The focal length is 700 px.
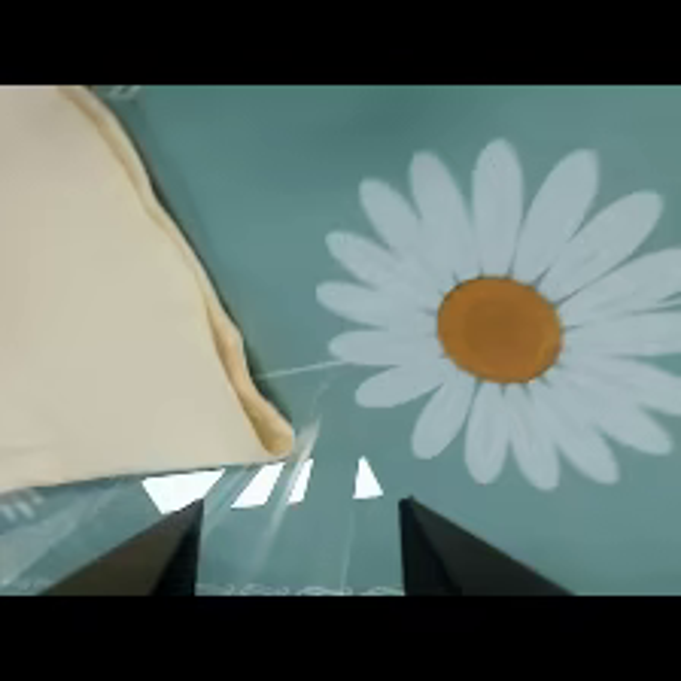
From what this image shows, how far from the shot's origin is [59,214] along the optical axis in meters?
0.272

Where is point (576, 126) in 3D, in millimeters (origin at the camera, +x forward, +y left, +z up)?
(183, -74, 66)

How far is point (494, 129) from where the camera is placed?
0.192 metres

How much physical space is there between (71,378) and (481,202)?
200mm

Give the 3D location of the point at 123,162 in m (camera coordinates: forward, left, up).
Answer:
(0.250, 0.062, 0.078)

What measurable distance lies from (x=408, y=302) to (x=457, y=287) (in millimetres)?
17

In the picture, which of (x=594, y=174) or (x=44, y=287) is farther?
(x=44, y=287)

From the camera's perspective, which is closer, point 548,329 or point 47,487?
point 548,329

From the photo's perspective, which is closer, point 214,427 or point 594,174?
point 594,174

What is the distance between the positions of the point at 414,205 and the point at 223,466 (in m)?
0.147

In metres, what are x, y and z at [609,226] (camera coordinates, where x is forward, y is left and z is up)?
(0.190, -0.086, 0.042)

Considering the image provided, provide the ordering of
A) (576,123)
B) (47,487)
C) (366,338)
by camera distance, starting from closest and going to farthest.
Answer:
1. (576,123)
2. (366,338)
3. (47,487)

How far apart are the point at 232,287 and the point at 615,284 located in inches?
5.02

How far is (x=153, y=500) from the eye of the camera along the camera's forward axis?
335 mm

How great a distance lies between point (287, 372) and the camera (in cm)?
26.3

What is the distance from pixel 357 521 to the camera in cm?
28.6

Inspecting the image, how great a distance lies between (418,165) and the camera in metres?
0.205

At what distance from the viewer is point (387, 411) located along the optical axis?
0.828ft

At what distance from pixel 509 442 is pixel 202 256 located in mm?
127

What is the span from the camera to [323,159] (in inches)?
8.53

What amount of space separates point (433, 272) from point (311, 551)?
0.478 ft

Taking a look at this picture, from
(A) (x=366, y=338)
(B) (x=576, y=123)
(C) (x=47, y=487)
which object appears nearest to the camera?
(B) (x=576, y=123)

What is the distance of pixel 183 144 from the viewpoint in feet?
0.773
